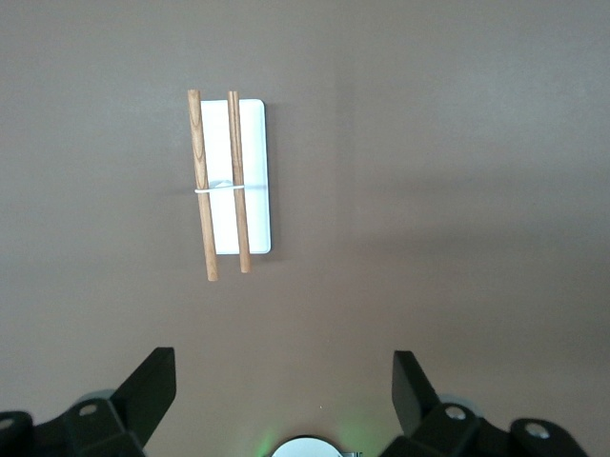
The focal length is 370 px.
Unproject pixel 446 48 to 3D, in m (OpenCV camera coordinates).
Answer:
(0.202, -0.269, 0.534)

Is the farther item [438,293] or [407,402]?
[438,293]

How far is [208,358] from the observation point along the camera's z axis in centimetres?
65.8

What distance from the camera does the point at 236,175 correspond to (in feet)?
1.56

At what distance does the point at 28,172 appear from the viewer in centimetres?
58.5

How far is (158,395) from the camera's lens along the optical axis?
137 mm

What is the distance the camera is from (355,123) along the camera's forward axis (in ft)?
1.84

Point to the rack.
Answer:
[231, 180]

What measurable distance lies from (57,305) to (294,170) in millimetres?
475

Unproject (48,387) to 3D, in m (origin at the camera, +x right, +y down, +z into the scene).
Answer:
(-0.479, 0.285, 0.675)

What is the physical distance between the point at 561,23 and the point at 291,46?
38.8 cm

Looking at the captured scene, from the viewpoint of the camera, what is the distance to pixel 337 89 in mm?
549

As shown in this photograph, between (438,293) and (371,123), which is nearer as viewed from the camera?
(371,123)

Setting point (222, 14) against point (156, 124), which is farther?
point (156, 124)

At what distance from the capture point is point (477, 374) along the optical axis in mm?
656

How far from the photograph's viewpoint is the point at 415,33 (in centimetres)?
53.0

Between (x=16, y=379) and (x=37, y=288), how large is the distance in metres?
0.19

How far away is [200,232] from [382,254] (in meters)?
0.30
